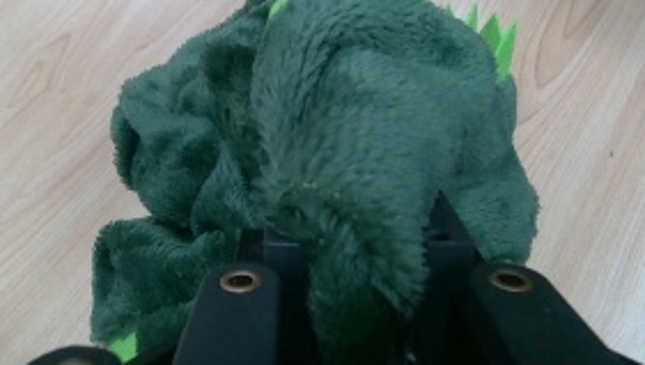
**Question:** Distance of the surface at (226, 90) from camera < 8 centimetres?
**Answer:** no

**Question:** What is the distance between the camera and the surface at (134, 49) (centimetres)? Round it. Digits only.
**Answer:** 31

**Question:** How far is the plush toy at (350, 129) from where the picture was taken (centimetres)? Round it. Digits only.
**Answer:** 8

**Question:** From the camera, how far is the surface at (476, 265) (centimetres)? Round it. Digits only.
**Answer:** 8

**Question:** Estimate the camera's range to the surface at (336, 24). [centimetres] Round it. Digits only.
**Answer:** 8

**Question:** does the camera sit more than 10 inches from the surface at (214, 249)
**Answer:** no

